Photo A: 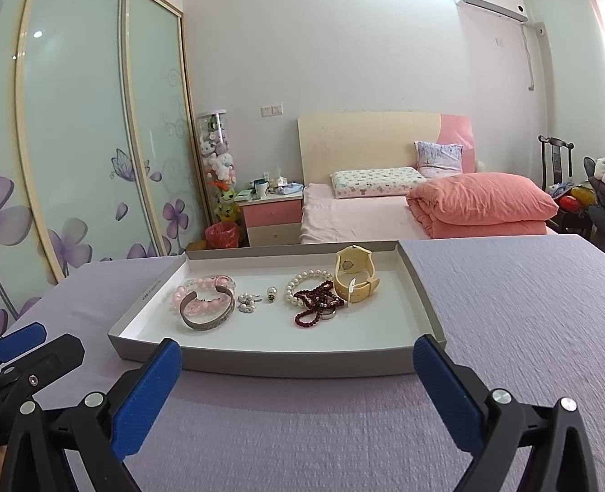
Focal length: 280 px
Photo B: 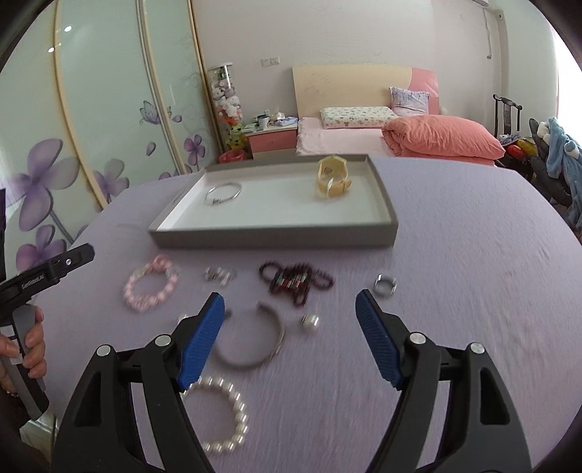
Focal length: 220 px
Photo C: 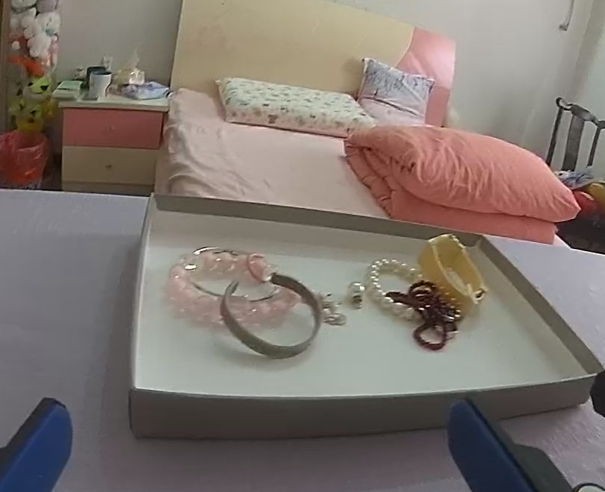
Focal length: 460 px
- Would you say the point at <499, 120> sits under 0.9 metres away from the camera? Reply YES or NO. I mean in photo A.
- NO
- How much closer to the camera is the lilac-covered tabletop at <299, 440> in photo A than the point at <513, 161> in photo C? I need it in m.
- 1.20 metres
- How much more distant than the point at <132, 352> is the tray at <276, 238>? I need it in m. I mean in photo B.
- Around 0.18 metres
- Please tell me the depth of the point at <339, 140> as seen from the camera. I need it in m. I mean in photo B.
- Around 1.40 metres
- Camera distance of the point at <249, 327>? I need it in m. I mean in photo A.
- Around 0.29 metres
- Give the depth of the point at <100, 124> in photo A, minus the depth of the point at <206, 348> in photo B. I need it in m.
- 0.98 metres
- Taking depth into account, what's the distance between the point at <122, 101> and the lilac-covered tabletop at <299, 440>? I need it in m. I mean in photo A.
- Around 1.77 metres
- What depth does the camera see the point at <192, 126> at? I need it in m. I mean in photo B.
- Around 1.66 metres
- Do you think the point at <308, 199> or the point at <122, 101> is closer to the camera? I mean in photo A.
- The point at <122, 101>
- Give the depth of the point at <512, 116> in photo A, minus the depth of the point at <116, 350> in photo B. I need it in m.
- 1.70 metres
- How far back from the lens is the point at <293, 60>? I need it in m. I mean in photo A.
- Around 1.88 metres
